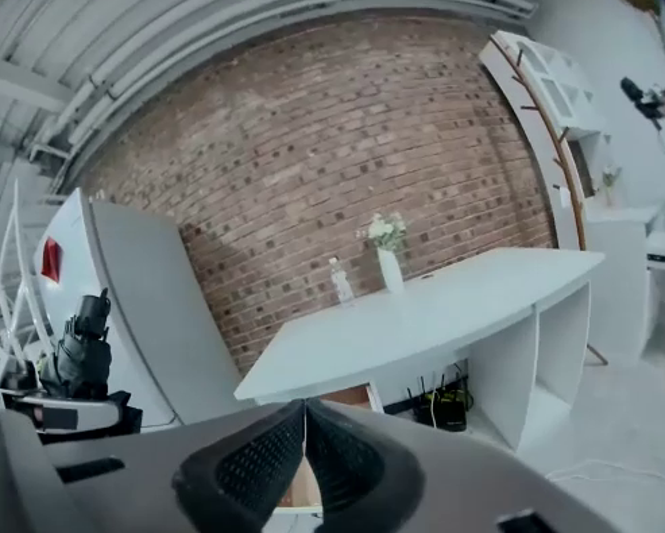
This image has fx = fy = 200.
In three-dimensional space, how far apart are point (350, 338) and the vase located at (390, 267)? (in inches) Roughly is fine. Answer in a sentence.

Measured in 3D, the distance from point (350, 338) to the vase located at (390, 267) is 15 in.

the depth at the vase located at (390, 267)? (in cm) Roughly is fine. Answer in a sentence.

From the viewpoint of this photo, the vase located at (390, 267) is 82 cm away.

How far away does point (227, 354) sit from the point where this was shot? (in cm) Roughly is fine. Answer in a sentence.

The distance from the camera to point (227, 354) is 89 cm.

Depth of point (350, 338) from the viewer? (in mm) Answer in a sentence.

Point (350, 338) appears at a camera distance of 562 mm.

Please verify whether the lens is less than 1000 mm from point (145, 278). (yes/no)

yes

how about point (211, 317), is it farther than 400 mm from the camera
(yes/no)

yes

